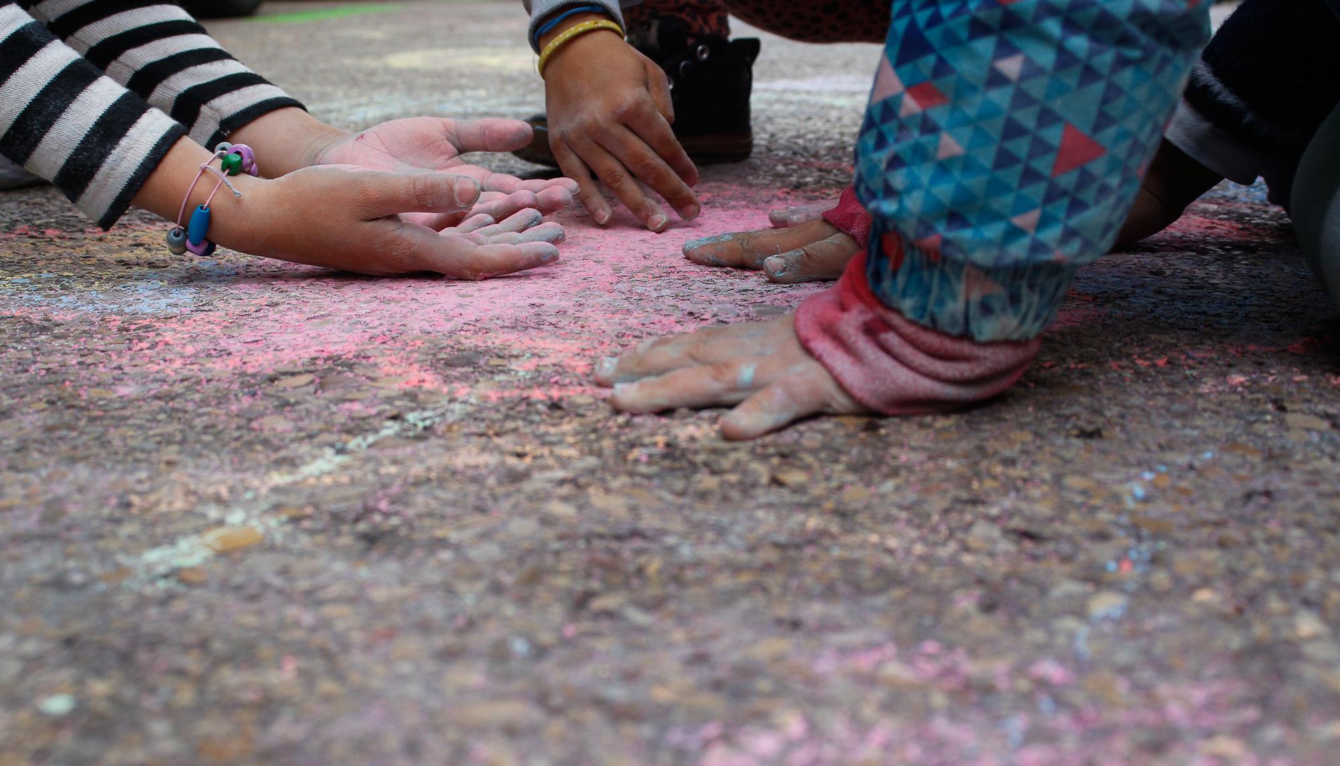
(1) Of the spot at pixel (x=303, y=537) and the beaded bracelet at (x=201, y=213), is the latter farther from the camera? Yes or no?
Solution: Yes
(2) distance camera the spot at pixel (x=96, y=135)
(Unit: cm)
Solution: 61.7 cm
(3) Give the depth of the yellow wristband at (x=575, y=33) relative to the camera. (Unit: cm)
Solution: 70.4 cm
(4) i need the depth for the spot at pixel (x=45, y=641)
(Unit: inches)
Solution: 15.3 in
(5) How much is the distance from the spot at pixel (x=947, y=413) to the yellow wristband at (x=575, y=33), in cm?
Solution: 32.3 cm
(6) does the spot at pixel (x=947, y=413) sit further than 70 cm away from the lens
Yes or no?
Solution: No
